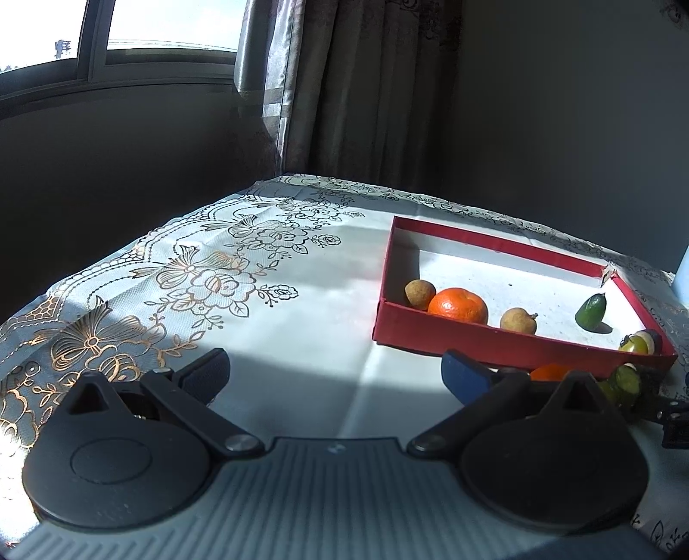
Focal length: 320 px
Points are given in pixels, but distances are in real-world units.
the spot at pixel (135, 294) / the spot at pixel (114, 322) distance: 3.9 cm
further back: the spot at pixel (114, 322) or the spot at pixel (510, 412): The spot at pixel (114, 322)
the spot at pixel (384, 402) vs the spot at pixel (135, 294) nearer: The spot at pixel (384, 402)
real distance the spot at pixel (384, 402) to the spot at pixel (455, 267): 20.9 cm
